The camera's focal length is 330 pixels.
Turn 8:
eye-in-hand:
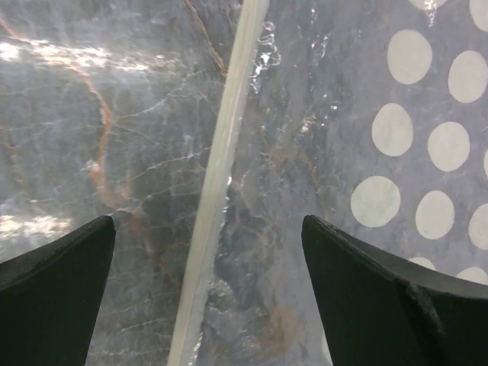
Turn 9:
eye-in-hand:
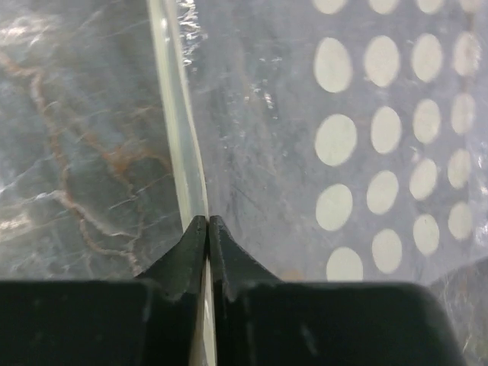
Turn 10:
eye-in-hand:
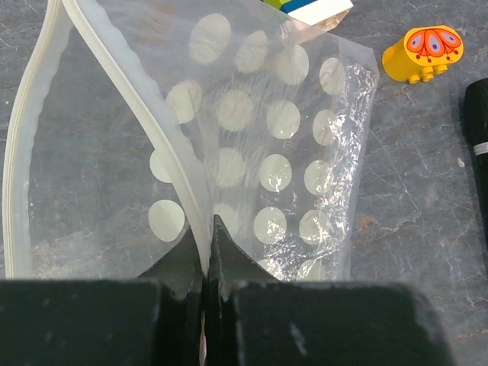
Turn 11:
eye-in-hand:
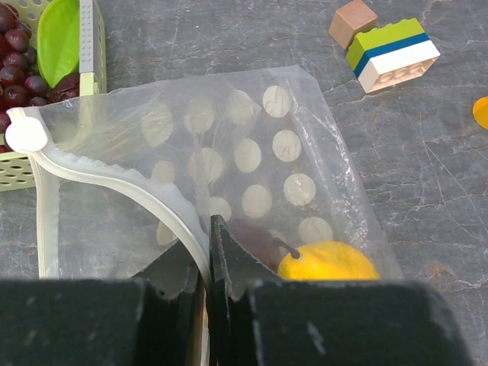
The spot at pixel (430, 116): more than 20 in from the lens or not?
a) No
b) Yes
a
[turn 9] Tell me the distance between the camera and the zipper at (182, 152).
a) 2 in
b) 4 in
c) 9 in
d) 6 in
d
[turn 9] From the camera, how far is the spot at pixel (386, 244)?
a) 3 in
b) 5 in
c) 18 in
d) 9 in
d
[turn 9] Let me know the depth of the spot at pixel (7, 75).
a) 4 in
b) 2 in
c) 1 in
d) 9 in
a
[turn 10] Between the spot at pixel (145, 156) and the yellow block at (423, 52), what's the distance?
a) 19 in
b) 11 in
b
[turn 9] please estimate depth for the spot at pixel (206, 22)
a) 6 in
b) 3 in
a
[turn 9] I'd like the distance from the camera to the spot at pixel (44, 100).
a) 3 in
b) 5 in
b
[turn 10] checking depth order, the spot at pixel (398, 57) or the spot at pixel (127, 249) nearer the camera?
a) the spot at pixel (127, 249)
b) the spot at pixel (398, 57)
a
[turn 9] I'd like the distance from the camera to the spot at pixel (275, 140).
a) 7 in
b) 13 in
a
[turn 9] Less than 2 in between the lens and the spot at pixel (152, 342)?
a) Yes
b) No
a
